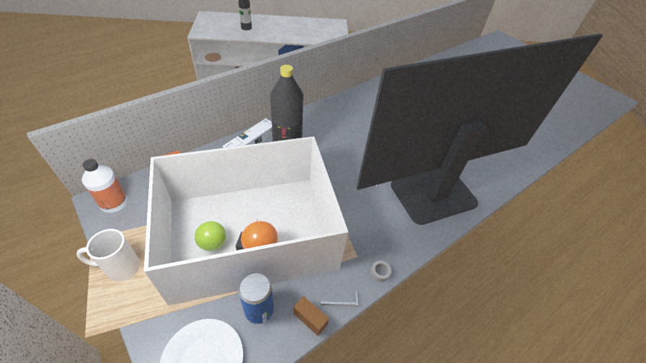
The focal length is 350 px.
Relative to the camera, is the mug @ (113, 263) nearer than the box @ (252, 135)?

yes

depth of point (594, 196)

approximately 2.316 m

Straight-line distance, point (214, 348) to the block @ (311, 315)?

approximately 0.210 m

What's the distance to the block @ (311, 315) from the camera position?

approximately 0.756 m

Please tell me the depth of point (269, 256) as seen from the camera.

approximately 0.737 m

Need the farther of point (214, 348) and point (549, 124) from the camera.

point (549, 124)

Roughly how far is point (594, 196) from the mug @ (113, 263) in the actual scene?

approximately 2.712 m

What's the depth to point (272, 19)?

approximately 2.038 m

